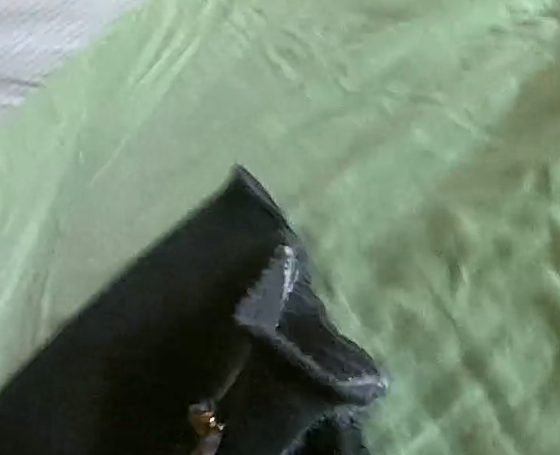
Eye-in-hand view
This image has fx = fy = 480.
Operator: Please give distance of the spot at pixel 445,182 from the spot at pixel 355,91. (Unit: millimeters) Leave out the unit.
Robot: 84
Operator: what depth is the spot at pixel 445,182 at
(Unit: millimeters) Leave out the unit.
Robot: 145
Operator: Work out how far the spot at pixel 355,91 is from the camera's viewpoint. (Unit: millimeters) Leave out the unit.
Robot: 213
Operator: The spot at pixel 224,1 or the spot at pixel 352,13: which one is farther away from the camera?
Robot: spot at pixel 224,1
